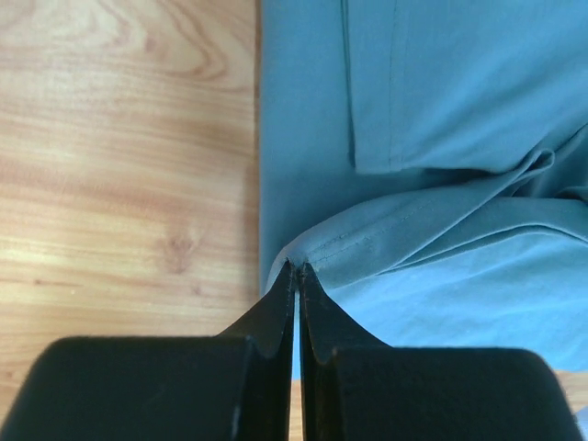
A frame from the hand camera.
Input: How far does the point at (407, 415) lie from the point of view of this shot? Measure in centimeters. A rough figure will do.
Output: Maybe 3 centimeters.
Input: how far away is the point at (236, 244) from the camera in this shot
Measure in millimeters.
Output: Depth: 193 millimeters.
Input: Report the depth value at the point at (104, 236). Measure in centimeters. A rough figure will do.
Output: About 17 centimeters.
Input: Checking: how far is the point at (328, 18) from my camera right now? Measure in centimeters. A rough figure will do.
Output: Looks like 14 centimeters.
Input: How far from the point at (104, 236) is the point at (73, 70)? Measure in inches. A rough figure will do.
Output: I get 3 inches.
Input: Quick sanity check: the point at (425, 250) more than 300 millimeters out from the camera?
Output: No.
